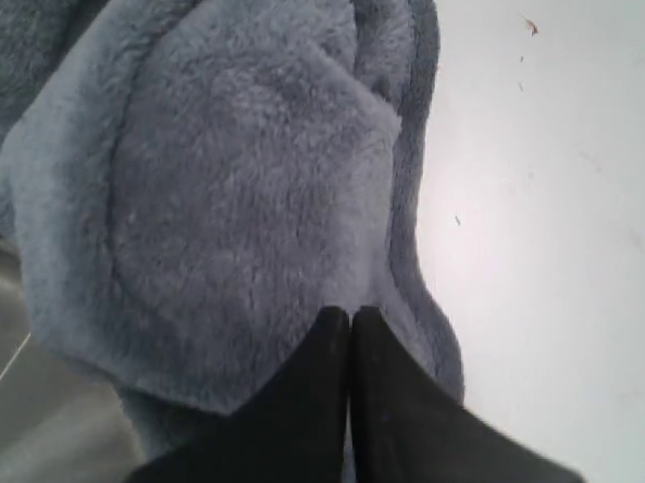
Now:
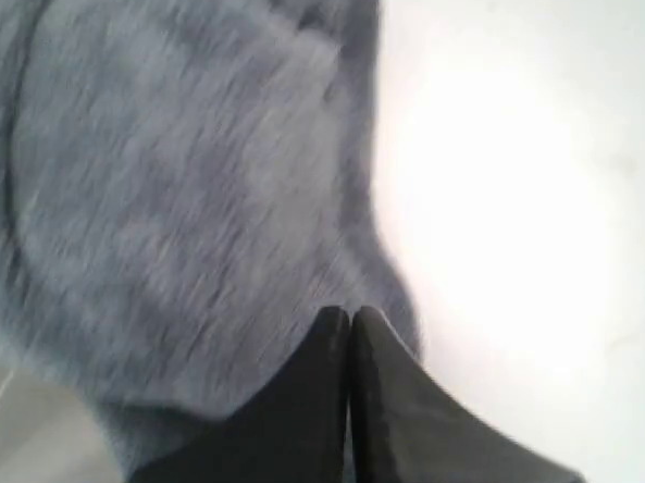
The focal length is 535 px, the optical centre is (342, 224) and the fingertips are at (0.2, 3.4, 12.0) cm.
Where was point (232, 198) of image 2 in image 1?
[322, 235]
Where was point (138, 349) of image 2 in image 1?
[231, 366]
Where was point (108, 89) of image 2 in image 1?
[213, 127]
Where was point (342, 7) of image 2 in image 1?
[402, 80]
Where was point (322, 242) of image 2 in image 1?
[376, 277]
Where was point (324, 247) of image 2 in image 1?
[379, 283]
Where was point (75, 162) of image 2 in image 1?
[176, 187]
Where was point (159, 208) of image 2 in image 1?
[257, 236]
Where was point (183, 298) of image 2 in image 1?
[275, 322]
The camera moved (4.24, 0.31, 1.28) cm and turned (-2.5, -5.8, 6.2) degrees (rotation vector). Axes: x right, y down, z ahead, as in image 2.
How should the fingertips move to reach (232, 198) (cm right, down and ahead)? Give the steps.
Match in image 1: (322, 235)
Lens distortion: small
Corrected for the turn = (322, 235) rotated by (2.5, 5.8, -6.2) degrees = (376, 211)
Disparity in x = 376 - 232 = 144 px
Pixels from centre = 376 - 342 = 34 px
Depth = (focal length × move right - pixels from centre × move ahead) / disparity = (535 × 4.24 - 34 × 1.28) / 144 = (2268.4 - 43.52) / 144 = 2224.88 / 144 = 15.5 cm
Right of the camera = (x - centre x) × depth / focal length = (232 - 342) × 15.5 / 535 = -3.2 cm
Down from the camera = (y - centre y) × depth / focal length = (198 - 224) × 15.5 / 535 = -0.8 cm
Offset = (right, down, depth) - fingertips = (-3.2, -0.8, 15.5) - (0.2, 3.4, 12.0) = (-3.4, -4.2, 3.5) cm
Is that point where the fingertips would close? no
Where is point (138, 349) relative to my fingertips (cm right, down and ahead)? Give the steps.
Match in image 1: (231, 366)
Lens distortion: small
Corrected for the turn = (231, 366) rotated by (2.5, 5.8, -6.2) degrees = (302, 347)
Disparity in x = 302 - 138 = 164 px
Pixels from centre = 302 - 342 = -40 px
Depth = (focal length × move right - pixels from centre × move ahead) / disparity = (535 × 4.24 - (-40) × 1.28) / 164 = (2268.4 - (-51.2)) / 164 = 2319.6 / 164 = 14.1 cm
Right of the camera = (x - centre x) × depth / focal length = (138 - 342) × 14.1 / 535 = -5.4 cm
Down from the camera = (y - centre y) × depth / focal length = (349 - 224) × 14.1 / 535 = 3.3 cm
Offset = (right, down, depth) - fingertips = (-5.4, 3.3, 14.1) - (0.2, 3.4, 12.0) = (-5.6, -0.1, 2.1) cm
Is that point where the fingertips would close? no
